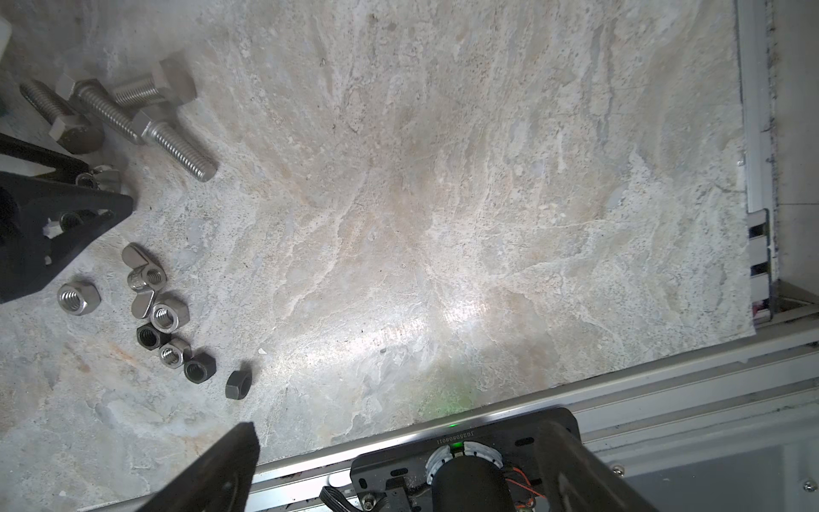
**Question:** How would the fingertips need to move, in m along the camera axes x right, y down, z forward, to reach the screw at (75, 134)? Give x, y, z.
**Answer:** (-0.223, -0.145, 0.108)

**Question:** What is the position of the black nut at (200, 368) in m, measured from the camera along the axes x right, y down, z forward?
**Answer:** (-0.168, 0.074, 0.249)

